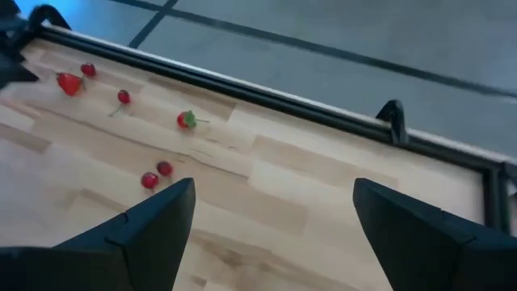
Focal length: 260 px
Which way should a virtual pan shift the view, left or right, so that the cherry at column 149, row 180 drifts toward the edge?
[A] left [B] right

[B]

For the cherry at column 149, row 180 to switch to the other side of the gripper, must it move right or left in the camera's view?
[A] left [B] right

[B]

